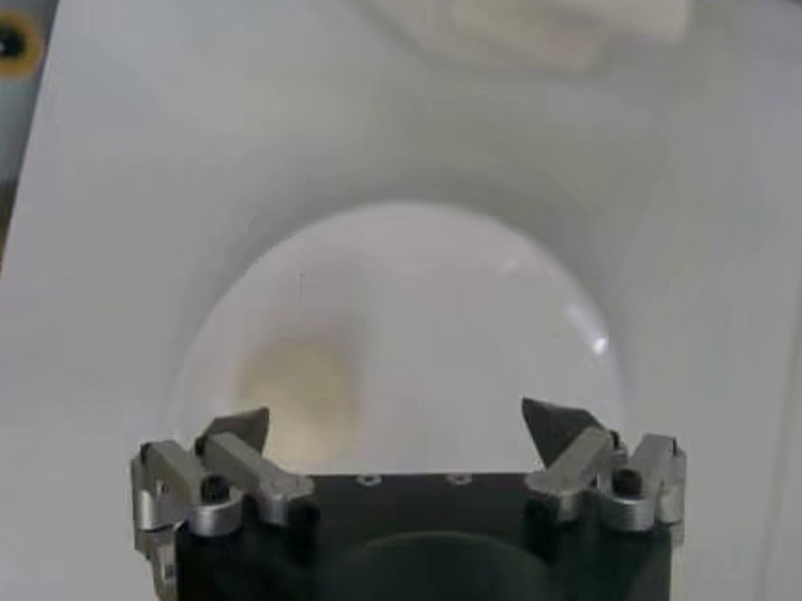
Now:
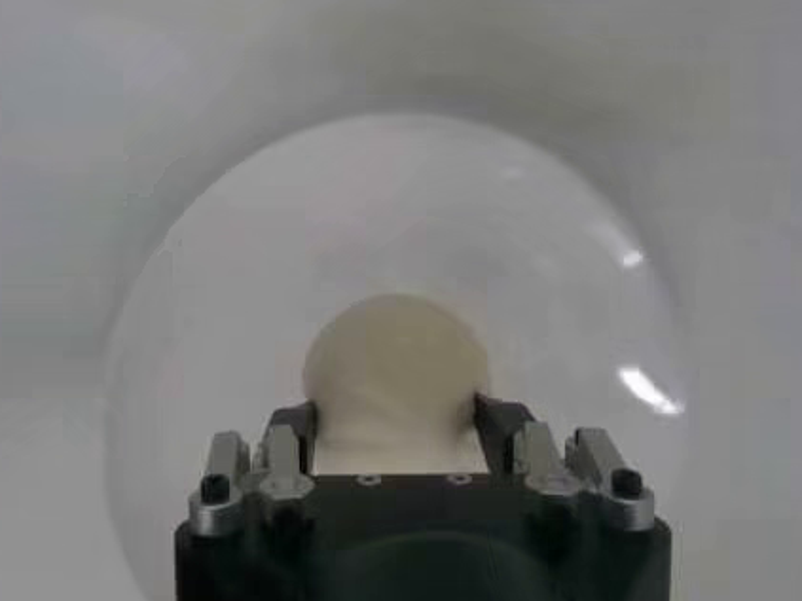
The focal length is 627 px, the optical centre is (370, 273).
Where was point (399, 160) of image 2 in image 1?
[420, 245]
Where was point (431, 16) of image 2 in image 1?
[455, 130]
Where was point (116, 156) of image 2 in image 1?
[198, 220]
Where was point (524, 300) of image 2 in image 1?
[508, 364]
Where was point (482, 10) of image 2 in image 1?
[496, 128]
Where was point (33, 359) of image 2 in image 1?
[115, 375]
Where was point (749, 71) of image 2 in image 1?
[706, 193]
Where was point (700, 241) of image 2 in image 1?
[655, 328]
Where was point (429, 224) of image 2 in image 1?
[439, 296]
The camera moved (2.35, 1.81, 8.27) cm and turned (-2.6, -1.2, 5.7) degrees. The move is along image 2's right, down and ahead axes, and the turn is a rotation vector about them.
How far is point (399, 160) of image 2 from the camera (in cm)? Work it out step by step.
In image 1: (420, 245)
Lens distortion: small
With the camera's turn undone = (420, 245) rotated by (2.6, 1.2, -5.7) degrees = (429, 211)
Disparity in y = 211 - 160 = 51 px
Pixels from centre = 211 - 273 = -62 px
Depth = (focal length * move down - pixels from centre * move ahead) / disparity = (627 * 1.81 - (-62) * 8.27) / 51 = (1134.87 - (-512.74)) / 51 = 1647.61 / 51 = 32.3 cm
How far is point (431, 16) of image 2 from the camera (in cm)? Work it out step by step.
In image 1: (455, 130)
Lens distortion: small
With the camera's turn undone = (455, 130) rotated by (2.6, 1.2, -5.7) degrees = (453, 91)
Disparity in y = 91 - 16 = 75 px
Pixels from centre = 91 - 273 = -182 px
Depth = (focal length * move down - pixels from centre * move ahead) / disparity = (627 * 1.81 - (-182) * 8.27) / 75 = (1134.87 - (-1505.14)) / 75 = 2640.01 / 75 = 35.2 cm
